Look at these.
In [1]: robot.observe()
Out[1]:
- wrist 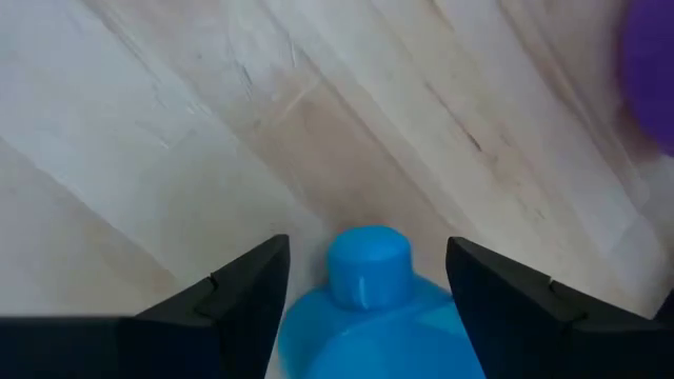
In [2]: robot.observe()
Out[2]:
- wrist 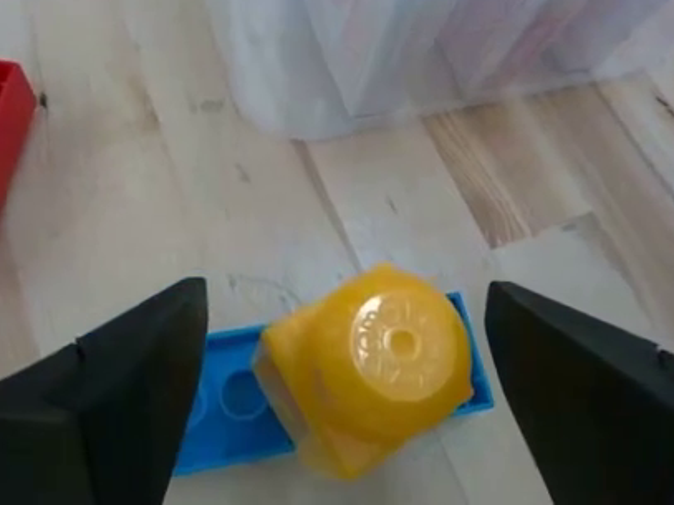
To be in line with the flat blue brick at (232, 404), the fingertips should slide 0.027m to the left.
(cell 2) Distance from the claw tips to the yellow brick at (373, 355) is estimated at 0.023m.
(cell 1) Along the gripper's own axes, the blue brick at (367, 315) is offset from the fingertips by 0.001m to the left, 0.013m down and 0.015m back.
